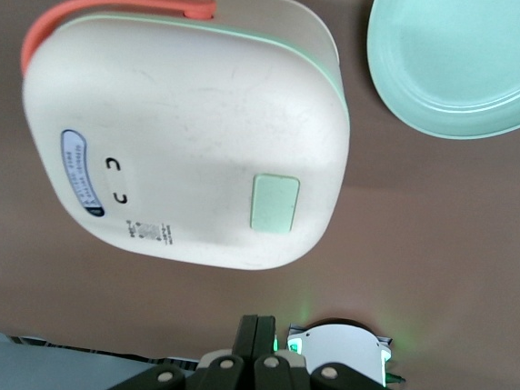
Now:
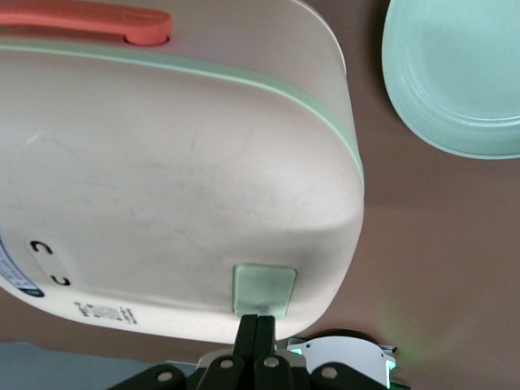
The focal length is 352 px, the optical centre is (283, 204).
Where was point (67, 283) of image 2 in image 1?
[125, 200]
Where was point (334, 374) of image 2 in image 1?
on the gripper
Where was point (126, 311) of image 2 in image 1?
[166, 228]
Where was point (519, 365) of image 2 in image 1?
[509, 358]
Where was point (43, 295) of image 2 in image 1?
[103, 213]
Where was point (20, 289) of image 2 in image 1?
[86, 208]
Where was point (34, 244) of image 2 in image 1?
[108, 161]
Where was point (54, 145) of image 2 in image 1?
[140, 75]
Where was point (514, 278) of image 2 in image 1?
[495, 261]
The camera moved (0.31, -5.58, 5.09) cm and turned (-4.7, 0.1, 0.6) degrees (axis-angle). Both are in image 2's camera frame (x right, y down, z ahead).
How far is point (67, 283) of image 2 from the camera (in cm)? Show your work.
Match in image 1: (125, 200)
Lens distortion: small
With the camera's turn undone = (125, 200) rotated by (4.7, -0.1, -0.6) degrees = (123, 173)
Parallax in y = 173 - 283 = -110 px
Pixels from centre = 173 - 204 = -31 px
Depth = (focal length · move down - pixels from centre · move ahead) / parallax = (352 · (-5.58) - (-31) · 5.09) / (-110) = (-1964.16 - (-157.79)) / (-110) = -1806.37 / (-110) = 16.4 cm
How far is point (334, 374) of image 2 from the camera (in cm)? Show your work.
Match in image 1: it moves with the camera, so can't triangulate
Depth ≈ 10.1 cm
